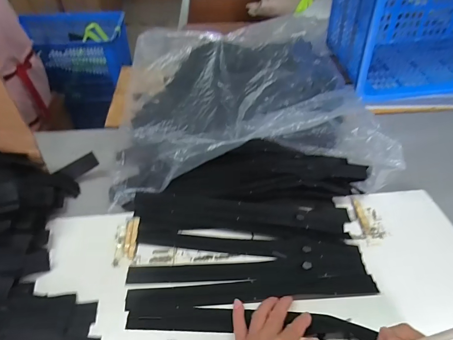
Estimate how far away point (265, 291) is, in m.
0.43
